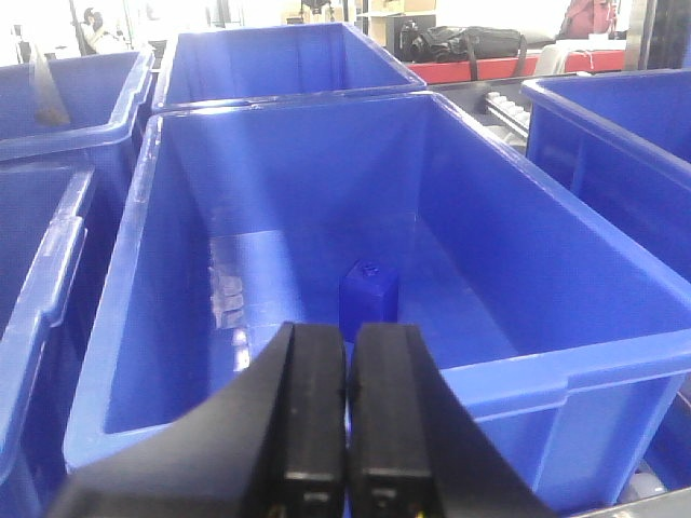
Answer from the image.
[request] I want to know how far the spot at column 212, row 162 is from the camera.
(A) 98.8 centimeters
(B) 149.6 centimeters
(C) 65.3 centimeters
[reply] (C) 65.3 centimeters
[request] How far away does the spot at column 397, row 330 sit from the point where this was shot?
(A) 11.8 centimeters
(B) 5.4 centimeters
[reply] (A) 11.8 centimeters
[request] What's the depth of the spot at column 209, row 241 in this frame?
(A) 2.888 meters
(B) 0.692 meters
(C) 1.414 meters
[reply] (B) 0.692 meters
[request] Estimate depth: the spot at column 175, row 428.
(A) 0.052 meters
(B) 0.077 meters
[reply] (B) 0.077 meters
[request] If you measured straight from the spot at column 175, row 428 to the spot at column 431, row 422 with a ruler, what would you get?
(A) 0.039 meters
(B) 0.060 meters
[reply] (A) 0.039 meters
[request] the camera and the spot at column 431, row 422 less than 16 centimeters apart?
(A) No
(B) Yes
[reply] (B) Yes
